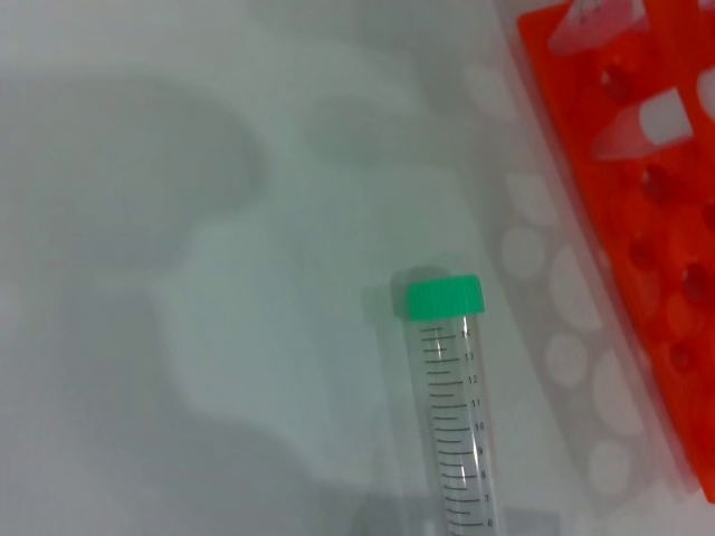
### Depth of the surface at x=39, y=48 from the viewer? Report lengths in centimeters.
17.2 cm

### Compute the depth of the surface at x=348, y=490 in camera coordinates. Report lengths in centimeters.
18.6 cm

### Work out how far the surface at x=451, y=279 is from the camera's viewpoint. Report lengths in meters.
0.186 m

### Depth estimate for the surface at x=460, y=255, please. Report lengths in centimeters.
20.9 cm

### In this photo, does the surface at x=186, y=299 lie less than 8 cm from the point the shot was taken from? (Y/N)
N

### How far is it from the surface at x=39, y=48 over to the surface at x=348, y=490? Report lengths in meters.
0.140 m

